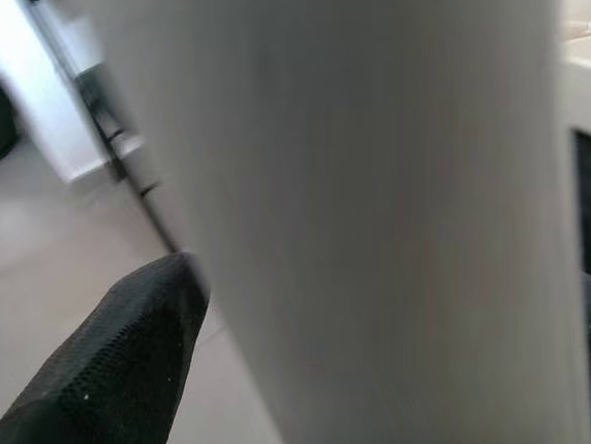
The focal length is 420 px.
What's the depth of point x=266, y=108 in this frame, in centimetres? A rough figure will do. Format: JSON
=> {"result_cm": 5}
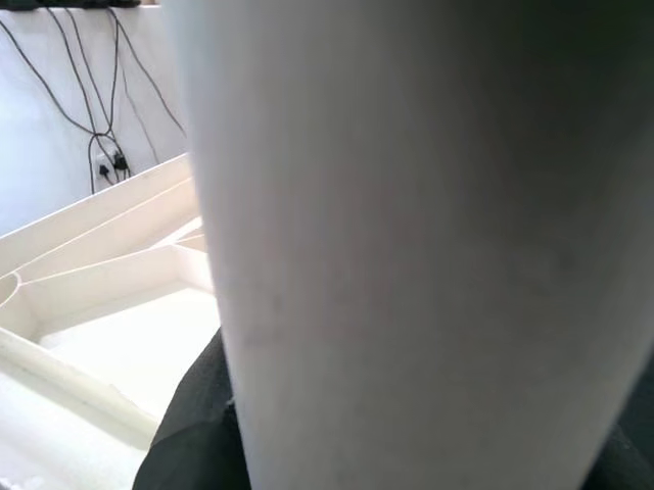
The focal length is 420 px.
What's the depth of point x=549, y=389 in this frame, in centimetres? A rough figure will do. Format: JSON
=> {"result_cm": 5}
